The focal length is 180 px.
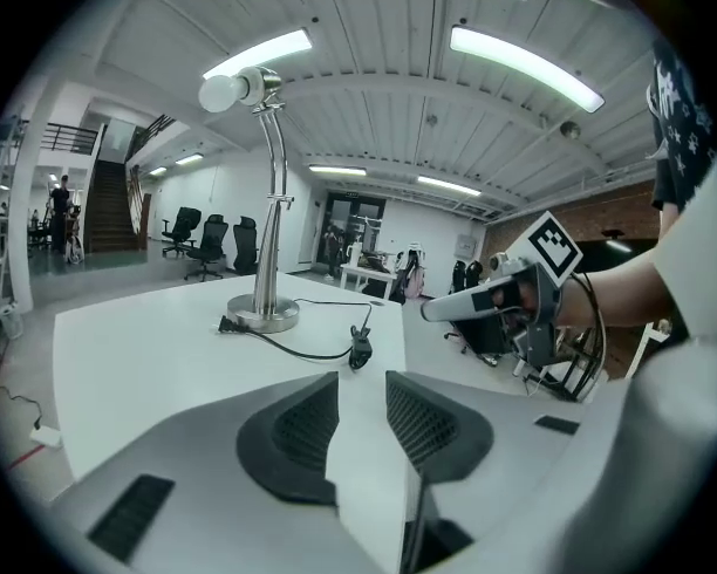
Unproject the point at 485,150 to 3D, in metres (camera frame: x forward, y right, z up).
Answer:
(2.434, 2.428, 2.635)

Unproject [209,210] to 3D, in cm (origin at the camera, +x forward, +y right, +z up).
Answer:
(380.6, -412.0, 212.4)

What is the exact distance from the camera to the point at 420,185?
4.468m

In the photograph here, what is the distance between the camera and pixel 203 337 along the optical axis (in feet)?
0.884

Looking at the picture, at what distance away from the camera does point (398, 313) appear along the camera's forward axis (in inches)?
25.06

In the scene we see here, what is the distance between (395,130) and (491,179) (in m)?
2.544

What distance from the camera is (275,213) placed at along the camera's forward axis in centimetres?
35.5

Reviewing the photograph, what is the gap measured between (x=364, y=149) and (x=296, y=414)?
15.664ft

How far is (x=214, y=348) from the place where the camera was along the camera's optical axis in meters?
0.257

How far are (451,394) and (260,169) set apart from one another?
16.935 feet

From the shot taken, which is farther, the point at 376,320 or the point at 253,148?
the point at 253,148

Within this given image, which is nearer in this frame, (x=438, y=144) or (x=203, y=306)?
(x=203, y=306)

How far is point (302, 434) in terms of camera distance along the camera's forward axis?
0.069 meters

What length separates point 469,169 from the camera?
325.1 centimetres

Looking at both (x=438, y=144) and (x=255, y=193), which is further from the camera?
(x=255, y=193)

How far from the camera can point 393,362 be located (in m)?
0.340

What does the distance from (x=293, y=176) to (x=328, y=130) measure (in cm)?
156.0
